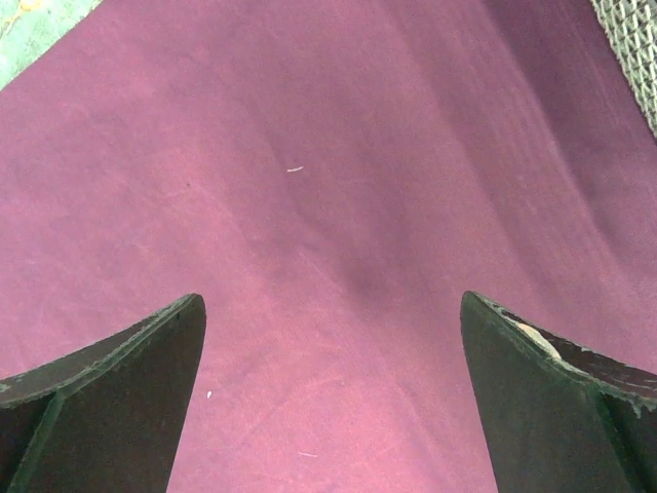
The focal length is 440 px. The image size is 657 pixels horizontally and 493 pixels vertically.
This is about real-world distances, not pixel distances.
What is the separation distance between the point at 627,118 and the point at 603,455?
0.140 meters

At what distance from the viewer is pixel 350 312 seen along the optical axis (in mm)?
209

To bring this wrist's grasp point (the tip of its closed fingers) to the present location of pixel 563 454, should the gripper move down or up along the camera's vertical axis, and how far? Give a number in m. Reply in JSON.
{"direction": "down", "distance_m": 0.020}

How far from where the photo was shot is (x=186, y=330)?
0.426ft

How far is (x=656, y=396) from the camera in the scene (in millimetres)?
64

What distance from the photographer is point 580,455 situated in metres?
0.075

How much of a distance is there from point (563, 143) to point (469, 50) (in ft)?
0.167

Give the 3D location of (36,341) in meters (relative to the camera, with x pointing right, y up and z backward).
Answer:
(-0.178, -0.058, -0.271)

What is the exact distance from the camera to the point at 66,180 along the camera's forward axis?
23.7 centimetres

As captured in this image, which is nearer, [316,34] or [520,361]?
[520,361]

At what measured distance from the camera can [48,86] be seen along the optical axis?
22.6cm

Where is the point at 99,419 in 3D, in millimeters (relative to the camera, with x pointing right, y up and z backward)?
(-43, -32, -82)

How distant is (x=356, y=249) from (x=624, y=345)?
0.118m

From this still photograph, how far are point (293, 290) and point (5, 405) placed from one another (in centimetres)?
15.4

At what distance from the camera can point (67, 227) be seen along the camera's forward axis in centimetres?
24.4

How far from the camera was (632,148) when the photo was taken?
16.3 centimetres

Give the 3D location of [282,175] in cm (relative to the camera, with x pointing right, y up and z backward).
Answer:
(-2.1, 3.3, -20.3)

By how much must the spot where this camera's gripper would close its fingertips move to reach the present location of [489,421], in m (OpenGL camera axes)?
(0.043, -0.029, 0.030)

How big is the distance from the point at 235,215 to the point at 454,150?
0.105m

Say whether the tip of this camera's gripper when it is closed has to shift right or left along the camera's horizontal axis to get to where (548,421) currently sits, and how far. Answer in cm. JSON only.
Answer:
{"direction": "right", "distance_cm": 4.3}

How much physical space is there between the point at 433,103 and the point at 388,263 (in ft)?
0.231

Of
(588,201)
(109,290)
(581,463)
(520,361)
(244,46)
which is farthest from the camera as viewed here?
(109,290)

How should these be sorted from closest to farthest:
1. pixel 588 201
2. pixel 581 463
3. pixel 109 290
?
pixel 581 463
pixel 588 201
pixel 109 290

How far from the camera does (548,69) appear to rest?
164mm

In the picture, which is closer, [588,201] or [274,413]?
[588,201]

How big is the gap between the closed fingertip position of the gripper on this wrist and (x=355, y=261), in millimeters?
56

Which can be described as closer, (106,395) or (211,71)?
(106,395)
